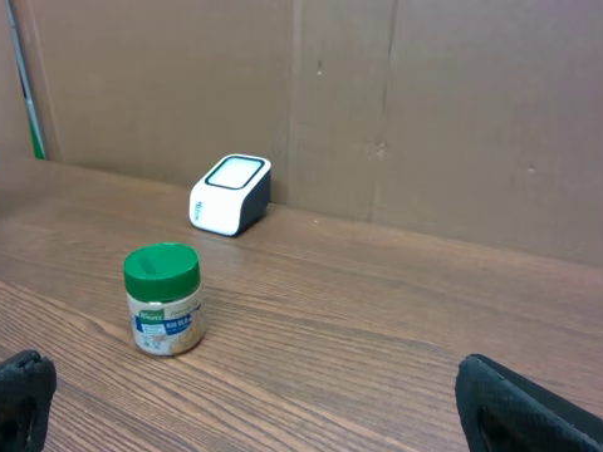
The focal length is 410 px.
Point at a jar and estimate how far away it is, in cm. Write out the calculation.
Pixel: (161, 265)
Edge pixels: (158, 244), (171, 354)
Span in the image = √((171 − 158)² + (354 − 244)²) = 111 px
Actual span ≈ 10.0 cm
Depth = focal length × actual span / span in the image = 410 × 10.0 / 111 = 36.9 cm
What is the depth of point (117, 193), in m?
0.763
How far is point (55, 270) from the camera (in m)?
0.510
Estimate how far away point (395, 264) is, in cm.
52.5
